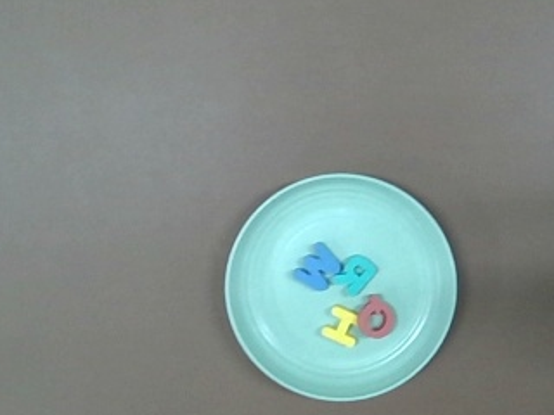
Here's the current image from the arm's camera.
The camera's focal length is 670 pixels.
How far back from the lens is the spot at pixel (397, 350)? 59.3cm
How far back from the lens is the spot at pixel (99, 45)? 60.6cm
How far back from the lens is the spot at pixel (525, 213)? 58.7cm
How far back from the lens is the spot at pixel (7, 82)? 61.4cm
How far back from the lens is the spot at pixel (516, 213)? 58.7cm
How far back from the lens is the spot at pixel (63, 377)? 62.8cm
